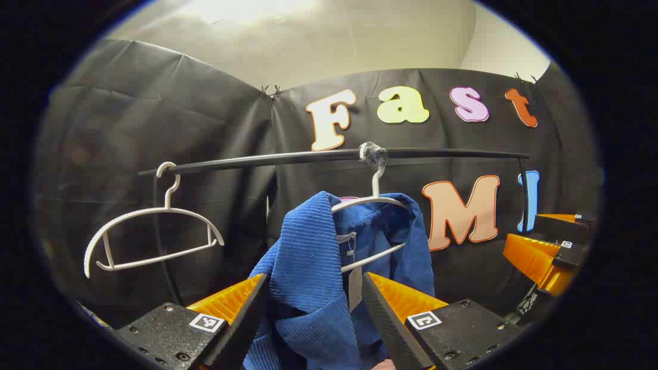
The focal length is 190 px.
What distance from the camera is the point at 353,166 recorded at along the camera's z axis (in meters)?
0.873

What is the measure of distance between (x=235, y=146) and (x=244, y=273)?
0.699 metres

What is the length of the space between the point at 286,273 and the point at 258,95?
1.282 meters

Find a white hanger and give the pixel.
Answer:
(371, 199)

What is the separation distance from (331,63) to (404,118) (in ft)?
2.577

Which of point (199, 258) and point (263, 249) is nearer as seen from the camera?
point (199, 258)

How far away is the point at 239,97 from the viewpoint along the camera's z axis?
2.905 ft

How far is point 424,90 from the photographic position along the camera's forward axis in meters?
0.772

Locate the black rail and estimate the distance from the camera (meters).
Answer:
[291, 159], 0.279 meters

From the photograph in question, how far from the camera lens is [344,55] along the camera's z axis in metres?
1.084

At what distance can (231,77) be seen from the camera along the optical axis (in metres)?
0.817

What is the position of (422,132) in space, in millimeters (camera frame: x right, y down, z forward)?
(423, -265, 751)

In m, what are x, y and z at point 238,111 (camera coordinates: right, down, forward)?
(-0.477, -0.456, 0.872)

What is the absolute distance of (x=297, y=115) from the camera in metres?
1.095

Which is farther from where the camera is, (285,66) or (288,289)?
(285,66)

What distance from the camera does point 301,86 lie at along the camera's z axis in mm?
1150

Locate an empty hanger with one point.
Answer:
(148,233)

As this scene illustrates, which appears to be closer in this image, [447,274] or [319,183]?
[447,274]

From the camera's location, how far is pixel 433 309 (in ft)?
0.234

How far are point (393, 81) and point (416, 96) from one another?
0.179m
